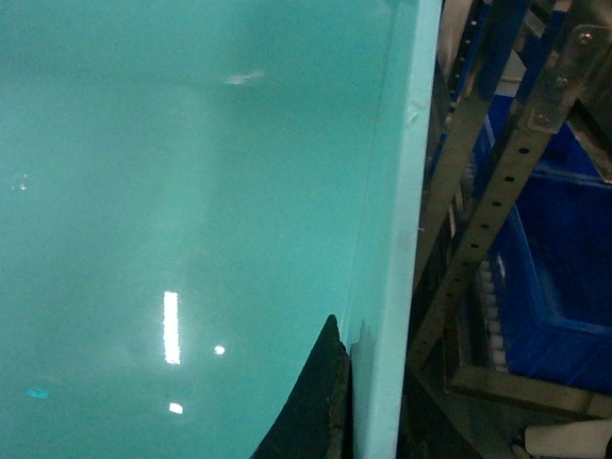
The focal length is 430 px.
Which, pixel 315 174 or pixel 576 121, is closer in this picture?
pixel 315 174

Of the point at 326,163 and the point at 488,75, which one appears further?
the point at 488,75

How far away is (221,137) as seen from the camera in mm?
182

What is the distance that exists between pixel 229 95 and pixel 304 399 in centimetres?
14.5

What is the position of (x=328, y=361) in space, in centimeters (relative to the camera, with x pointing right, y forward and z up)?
(0.4, 8.1, -2.5)

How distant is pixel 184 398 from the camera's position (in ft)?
0.52

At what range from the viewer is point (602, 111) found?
44.8 centimetres

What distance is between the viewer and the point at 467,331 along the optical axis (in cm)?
84.0

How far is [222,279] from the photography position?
168 millimetres

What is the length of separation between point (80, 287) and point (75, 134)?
6.9cm

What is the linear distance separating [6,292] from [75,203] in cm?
4.5

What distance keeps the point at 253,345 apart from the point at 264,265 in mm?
30

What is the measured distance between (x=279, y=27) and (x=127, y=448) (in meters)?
0.17

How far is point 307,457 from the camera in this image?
2.41 inches

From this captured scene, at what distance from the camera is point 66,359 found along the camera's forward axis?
16.9 centimetres

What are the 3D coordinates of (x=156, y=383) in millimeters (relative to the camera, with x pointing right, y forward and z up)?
(-56, 162, -58)

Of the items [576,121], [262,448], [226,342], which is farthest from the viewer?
[576,121]

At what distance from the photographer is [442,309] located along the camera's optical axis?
0.81 m

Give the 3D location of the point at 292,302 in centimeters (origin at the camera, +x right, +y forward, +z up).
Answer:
(-0.5, 16.2, -2.7)

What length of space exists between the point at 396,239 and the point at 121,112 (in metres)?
0.16

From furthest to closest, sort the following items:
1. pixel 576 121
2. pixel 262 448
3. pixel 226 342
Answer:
pixel 576 121 > pixel 226 342 > pixel 262 448

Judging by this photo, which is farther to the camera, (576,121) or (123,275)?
(576,121)

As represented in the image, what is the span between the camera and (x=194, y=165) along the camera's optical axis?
18.1 centimetres
